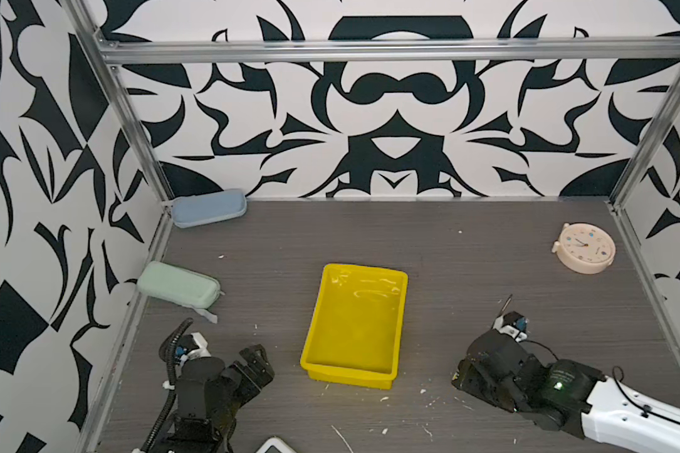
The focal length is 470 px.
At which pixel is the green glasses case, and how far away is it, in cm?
(164, 281), 104.1 cm
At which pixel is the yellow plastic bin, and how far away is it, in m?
(355, 334), 0.973 m
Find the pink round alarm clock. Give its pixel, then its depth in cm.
(583, 249), 110.0 cm
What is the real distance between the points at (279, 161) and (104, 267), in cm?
46.1
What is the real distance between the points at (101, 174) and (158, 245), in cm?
26.3
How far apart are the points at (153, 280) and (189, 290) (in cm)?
8.1
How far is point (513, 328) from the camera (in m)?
0.746
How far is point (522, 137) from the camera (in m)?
1.146
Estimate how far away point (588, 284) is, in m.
1.074
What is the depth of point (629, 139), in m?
1.143
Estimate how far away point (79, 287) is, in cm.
92.4
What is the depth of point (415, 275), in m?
1.088
